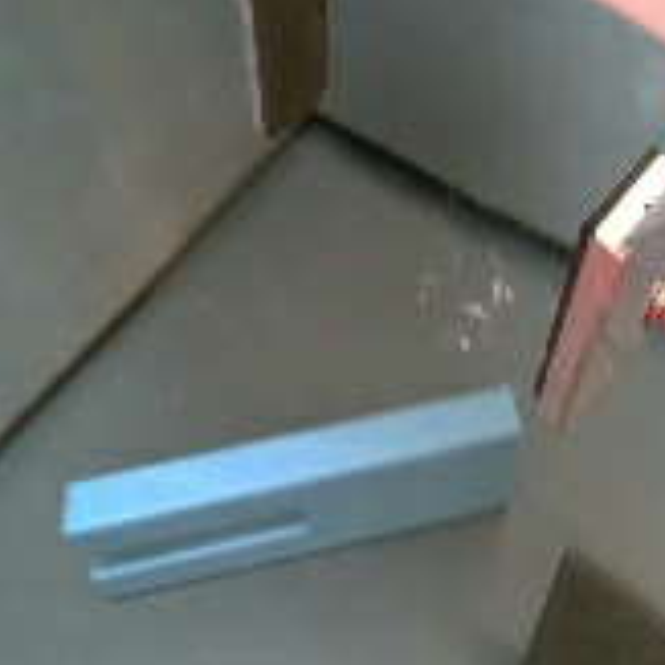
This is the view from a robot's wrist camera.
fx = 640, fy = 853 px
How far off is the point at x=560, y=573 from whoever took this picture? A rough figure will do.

0.19 m

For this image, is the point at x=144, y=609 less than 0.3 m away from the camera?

yes

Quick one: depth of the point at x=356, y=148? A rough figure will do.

0.35 m

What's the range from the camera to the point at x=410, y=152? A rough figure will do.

0.33 m

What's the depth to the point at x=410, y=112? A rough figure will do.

0.33 m

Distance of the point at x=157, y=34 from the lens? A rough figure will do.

0.31 m

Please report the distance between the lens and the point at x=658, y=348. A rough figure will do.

0.27 m

